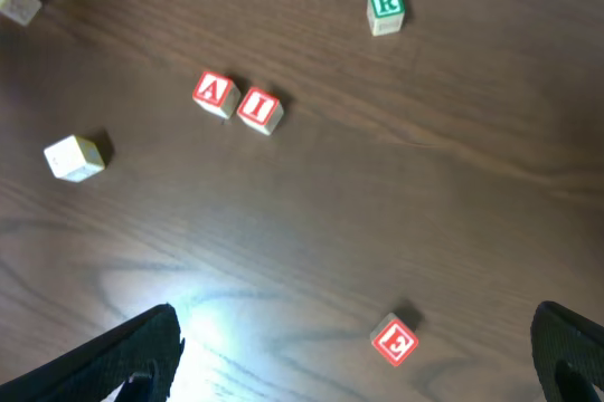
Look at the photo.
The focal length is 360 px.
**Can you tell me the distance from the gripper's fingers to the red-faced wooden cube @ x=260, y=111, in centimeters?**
28

